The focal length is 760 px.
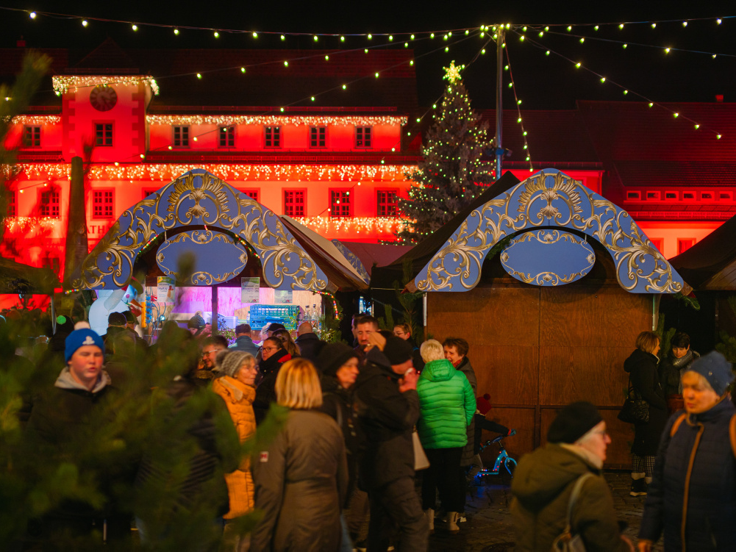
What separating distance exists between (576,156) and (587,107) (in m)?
4.51

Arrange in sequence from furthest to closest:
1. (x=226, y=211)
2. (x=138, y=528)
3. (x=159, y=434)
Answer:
1. (x=226, y=211)
2. (x=138, y=528)
3. (x=159, y=434)

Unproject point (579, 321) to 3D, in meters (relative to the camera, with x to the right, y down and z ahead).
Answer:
(2.77, 0.60, 9.96)

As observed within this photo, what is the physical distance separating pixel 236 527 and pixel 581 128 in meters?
37.7

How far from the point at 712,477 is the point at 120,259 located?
7474 mm

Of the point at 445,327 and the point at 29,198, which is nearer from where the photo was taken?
the point at 29,198

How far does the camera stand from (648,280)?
9419 millimetres

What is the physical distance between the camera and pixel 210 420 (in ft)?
13.8

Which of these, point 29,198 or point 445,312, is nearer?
point 29,198

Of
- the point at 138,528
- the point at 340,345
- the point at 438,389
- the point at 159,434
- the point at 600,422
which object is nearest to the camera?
the point at 159,434

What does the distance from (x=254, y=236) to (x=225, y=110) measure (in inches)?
938

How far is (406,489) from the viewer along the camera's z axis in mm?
5635

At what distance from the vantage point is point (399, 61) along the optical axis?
1406 inches

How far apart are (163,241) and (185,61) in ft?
91.3

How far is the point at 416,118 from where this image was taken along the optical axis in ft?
112

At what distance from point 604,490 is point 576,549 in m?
0.27

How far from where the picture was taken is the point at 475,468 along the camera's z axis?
9167mm

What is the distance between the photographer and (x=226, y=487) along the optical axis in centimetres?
220

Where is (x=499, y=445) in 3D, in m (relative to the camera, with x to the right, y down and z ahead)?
(1.71, 2.20, 9.91)

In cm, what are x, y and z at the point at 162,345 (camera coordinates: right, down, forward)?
(-56, 19, 207)

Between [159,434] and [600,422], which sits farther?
[600,422]

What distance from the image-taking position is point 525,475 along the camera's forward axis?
11.0 ft

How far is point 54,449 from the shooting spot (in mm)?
2015
